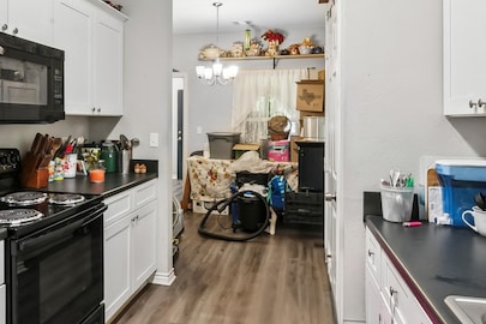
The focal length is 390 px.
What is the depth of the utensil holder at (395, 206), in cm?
183.9
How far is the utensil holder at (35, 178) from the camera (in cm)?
234.8
